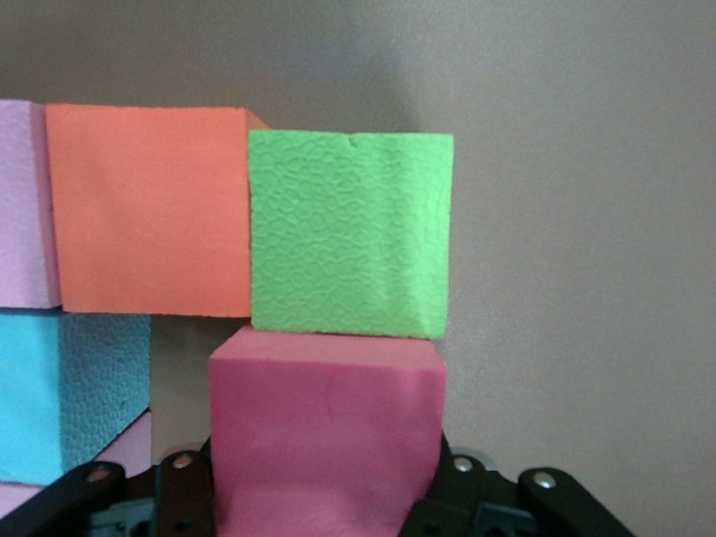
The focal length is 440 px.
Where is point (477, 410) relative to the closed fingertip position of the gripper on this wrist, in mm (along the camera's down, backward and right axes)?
(0, -32, 63)

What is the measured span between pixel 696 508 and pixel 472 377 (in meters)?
0.124

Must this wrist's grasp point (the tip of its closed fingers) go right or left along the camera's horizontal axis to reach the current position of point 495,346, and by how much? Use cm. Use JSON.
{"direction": "right", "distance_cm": 6.9}

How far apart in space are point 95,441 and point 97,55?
15.3 centimetres

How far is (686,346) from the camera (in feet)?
0.621

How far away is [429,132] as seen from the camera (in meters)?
0.178

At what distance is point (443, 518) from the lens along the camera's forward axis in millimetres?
87

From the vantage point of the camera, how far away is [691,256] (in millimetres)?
183

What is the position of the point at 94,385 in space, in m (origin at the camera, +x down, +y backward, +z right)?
(0.040, -0.155, -0.096)

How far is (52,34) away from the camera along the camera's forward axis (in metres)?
0.176

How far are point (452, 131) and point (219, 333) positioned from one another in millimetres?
133

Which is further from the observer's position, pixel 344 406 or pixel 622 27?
pixel 622 27

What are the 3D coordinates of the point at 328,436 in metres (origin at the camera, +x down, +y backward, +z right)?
(0.043, -0.113, -0.009)

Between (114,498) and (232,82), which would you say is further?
(232,82)

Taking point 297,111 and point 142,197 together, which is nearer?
point 142,197

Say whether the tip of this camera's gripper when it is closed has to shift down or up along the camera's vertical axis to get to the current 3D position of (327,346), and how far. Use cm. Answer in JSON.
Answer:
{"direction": "up", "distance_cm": 4.2}

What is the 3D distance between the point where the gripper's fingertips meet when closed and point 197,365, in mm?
75

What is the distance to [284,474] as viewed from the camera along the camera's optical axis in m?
0.115

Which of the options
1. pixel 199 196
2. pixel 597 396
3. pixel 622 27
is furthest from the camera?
pixel 597 396

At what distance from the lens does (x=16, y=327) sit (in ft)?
0.434

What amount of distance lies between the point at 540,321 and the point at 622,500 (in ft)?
0.319

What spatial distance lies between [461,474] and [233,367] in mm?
65

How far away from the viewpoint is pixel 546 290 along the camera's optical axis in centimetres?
18.7

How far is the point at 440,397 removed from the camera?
0.372 ft

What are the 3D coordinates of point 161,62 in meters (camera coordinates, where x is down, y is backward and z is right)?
(-0.087, -0.176, -0.082)

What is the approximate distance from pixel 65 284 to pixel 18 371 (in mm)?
33

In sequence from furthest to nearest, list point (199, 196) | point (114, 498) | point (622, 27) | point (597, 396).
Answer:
point (597, 396) → point (622, 27) → point (199, 196) → point (114, 498)
